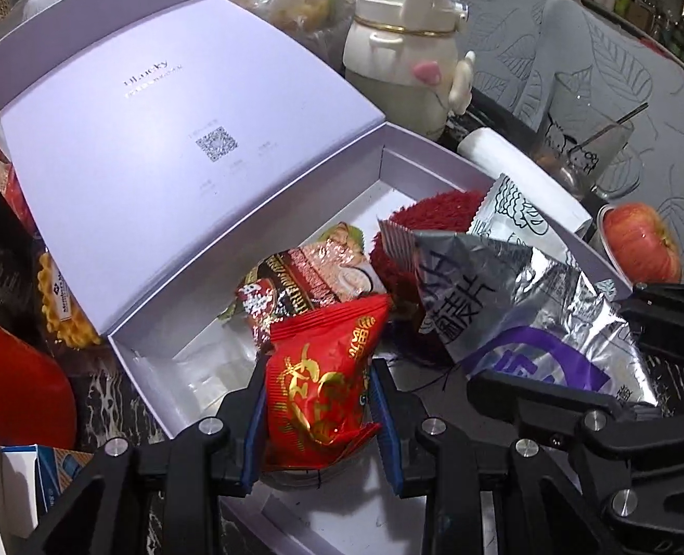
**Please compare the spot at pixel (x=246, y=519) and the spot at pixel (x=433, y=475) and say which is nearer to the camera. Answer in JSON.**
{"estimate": "spot at pixel (x=433, y=475)"}

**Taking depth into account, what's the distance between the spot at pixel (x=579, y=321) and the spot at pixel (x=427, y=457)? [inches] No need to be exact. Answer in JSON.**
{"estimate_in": 3}

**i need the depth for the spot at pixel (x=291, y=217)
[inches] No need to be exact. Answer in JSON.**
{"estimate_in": 7}

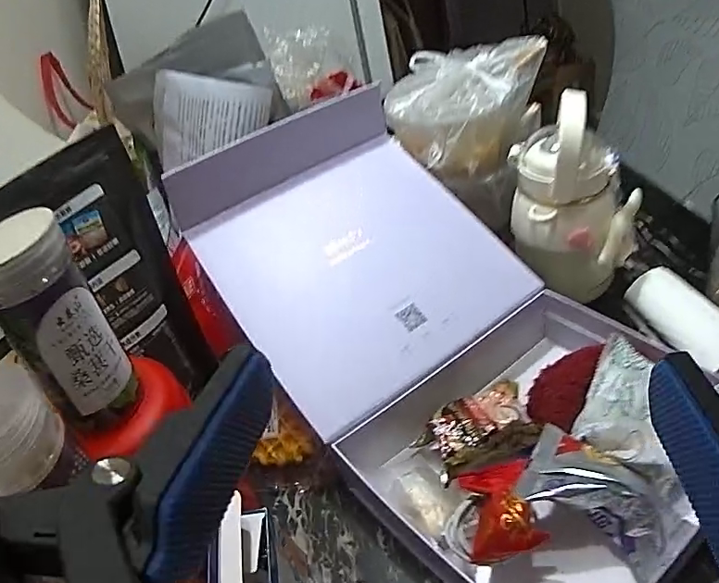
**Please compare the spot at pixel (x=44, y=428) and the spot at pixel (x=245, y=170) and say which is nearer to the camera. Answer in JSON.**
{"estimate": "spot at pixel (x=44, y=428)"}

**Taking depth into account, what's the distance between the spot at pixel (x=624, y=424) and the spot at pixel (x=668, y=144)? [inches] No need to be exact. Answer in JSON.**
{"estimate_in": 28}

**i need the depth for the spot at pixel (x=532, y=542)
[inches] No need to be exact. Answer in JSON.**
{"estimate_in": 12}

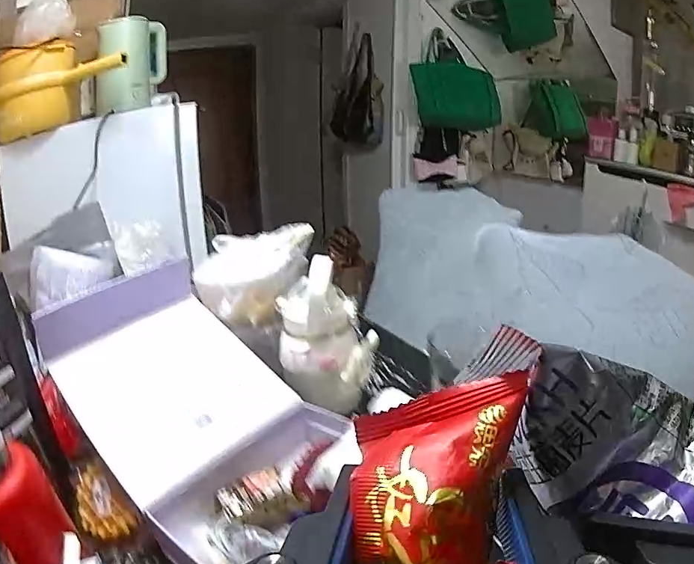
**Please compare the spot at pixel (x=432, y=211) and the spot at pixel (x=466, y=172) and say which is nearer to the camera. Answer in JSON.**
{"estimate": "spot at pixel (x=432, y=211)"}

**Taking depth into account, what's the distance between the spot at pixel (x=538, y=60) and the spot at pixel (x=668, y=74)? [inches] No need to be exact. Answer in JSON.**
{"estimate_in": 37}

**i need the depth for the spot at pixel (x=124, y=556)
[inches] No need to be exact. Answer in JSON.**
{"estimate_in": 14}

